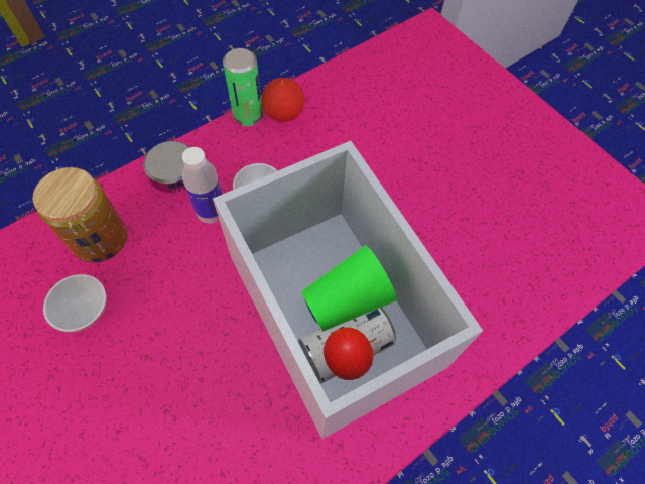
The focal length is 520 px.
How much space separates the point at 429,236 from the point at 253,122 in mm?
366

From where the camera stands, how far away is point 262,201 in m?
0.69

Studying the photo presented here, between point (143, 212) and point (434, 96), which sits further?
point (434, 96)

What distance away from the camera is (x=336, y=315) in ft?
2.15

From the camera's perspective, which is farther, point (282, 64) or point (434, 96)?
point (282, 64)

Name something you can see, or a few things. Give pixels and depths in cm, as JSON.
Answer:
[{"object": "bottle", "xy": [201, 184], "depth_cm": 73.5}, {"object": "cup", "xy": [350, 290], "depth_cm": 65.0}, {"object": "can", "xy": [243, 86], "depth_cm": 82.9}]

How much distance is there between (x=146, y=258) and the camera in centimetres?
79.6

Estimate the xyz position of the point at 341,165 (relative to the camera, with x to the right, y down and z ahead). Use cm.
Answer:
(2.6, -10.6, 71.5)

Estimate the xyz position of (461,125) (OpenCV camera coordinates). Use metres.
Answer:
(0.250, -0.210, 0.932)

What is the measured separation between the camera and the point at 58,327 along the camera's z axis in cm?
71.2

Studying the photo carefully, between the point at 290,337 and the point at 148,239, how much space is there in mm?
358

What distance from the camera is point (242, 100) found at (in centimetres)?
85.8

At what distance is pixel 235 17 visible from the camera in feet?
7.27

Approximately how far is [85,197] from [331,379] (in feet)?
1.35

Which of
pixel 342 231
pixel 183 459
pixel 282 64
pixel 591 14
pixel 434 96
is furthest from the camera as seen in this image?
pixel 591 14

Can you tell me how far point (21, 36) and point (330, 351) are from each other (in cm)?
212.3

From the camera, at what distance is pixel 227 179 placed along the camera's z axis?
0.87 metres

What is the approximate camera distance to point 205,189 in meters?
0.74
